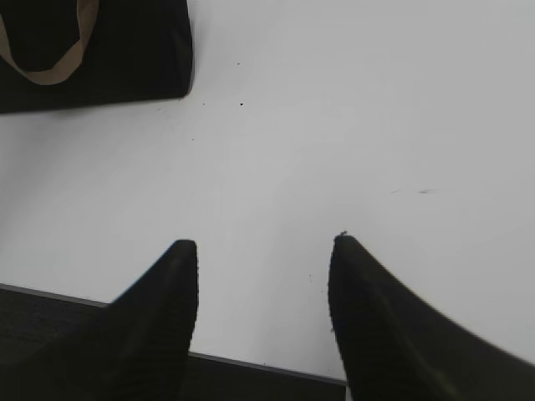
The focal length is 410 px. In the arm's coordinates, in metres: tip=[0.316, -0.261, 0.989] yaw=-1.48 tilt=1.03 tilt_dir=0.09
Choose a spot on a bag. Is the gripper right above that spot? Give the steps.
Bag: at (100, 49)
Spot straight below the gripper: (262, 385)
Gap right in the image ≈ -0.152 m
Gap up in the image ≈ 0.287 m
Image right, in the arm's axes = (cos(yaw), sin(yaw)) = (cos(-1.48), sin(-1.48)) = (0.091, -0.996)
Image up, in the arm's axes = (-sin(yaw), cos(yaw)) = (0.996, 0.091)
Move = gap right × image right + gap up × image up = -0.152 × (0.091, -0.996) + 0.287 × (0.996, 0.091) = (0.272, 0.178) m
New position = tip + move = (0.316, -0.261) + (0.272, 0.178) = (0.588, -0.083) m
Length of the move = √(0.272² + 0.178²) = 0.325 m
Lined up (within 0.02 m)? 0.325 ≥ 0.02, so no
